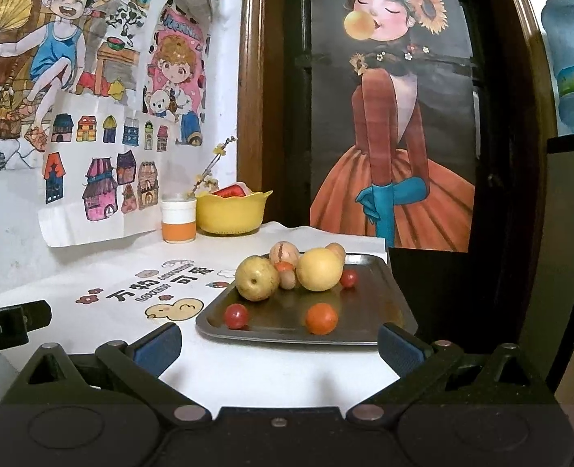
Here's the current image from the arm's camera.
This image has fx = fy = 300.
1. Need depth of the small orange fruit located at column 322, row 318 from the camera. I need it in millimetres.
260 millimetres.
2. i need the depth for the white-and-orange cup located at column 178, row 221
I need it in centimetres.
Close to 63.9 centimetres.
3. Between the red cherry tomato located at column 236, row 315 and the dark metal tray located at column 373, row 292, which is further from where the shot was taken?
Probably the dark metal tray.
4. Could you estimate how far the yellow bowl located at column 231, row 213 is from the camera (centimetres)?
About 69.4 centimetres.
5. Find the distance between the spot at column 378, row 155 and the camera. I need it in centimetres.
The camera is 99.2 centimetres from the spot at column 378, row 155.
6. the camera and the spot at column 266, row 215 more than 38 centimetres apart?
Yep.
